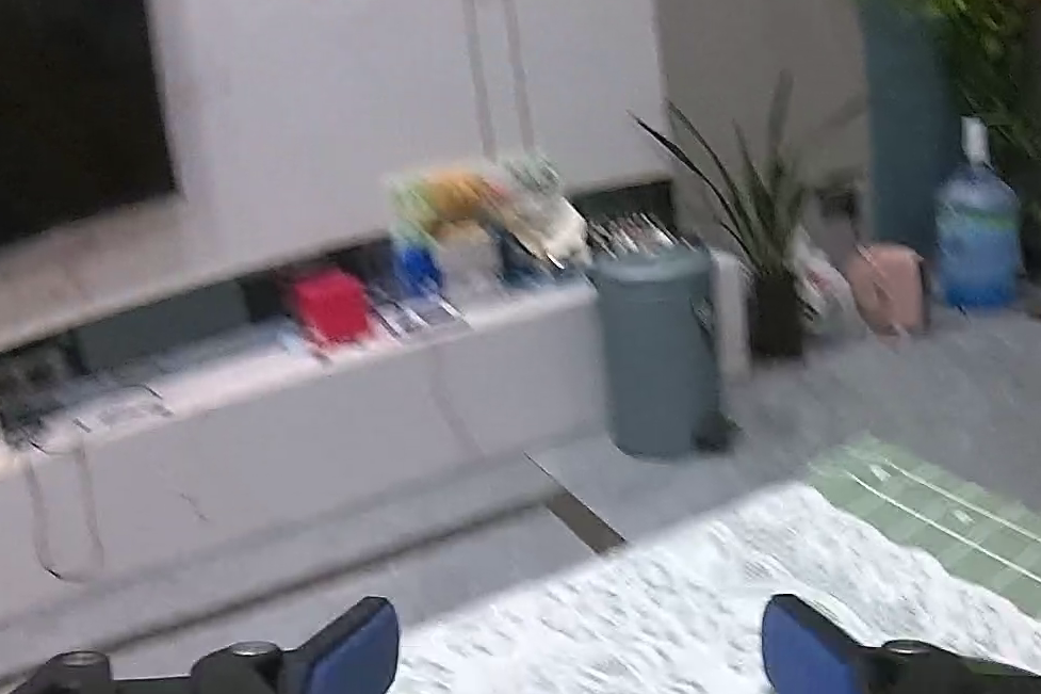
Is the grey bin's width bigger than 0.4 m? (Y/N)
N
Please estimate the real-world length of the grey bin, taking its longest visible dimension.
0.43 m
The grey bin is how far from the camera?
1.51 m
